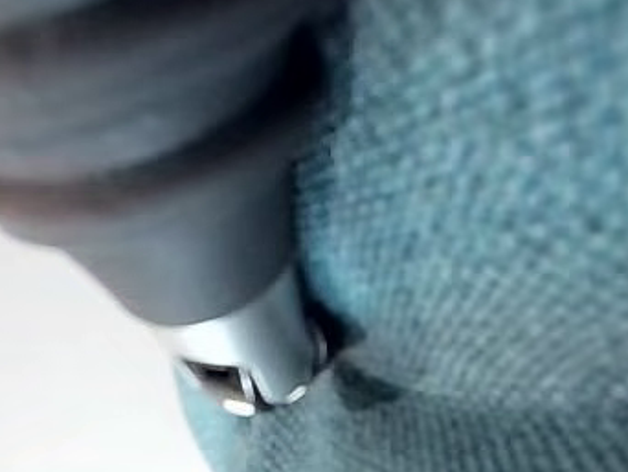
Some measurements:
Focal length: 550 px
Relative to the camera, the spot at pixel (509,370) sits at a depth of 80 mm.
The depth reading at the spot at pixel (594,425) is 73 mm.
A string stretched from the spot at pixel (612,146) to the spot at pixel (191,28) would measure 48 mm.
